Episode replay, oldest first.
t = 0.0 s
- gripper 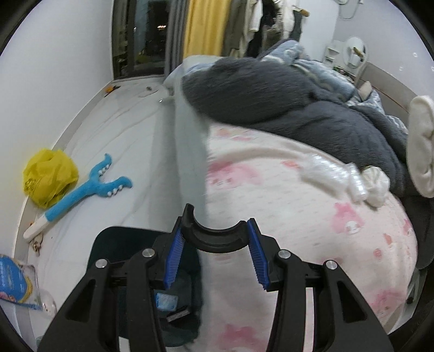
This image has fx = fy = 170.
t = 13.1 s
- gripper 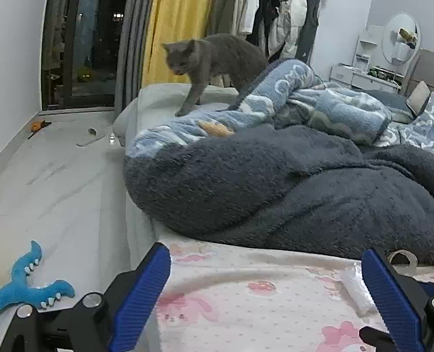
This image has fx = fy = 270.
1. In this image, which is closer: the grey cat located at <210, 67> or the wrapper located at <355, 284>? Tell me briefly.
The wrapper, it seems.
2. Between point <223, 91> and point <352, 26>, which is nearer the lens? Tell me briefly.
Going with point <223, 91>.
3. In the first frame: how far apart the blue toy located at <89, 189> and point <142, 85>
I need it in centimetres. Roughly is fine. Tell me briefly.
Around 152cm, point to point.
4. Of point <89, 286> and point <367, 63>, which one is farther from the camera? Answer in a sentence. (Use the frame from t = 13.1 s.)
Point <367, 63> is farther.
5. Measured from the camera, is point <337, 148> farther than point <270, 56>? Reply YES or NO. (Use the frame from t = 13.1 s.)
NO.
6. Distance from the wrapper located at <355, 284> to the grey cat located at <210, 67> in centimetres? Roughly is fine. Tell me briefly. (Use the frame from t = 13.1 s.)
About 76cm, straight-line.
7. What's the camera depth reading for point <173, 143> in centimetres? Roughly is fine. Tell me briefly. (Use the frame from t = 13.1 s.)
31cm.
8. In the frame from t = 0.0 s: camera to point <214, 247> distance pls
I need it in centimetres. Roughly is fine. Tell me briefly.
Maybe 11cm.
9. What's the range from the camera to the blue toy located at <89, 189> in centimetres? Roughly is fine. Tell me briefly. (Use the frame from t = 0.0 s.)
Estimated at 59cm.
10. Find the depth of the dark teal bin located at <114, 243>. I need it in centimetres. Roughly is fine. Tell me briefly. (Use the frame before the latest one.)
Close to 29cm.
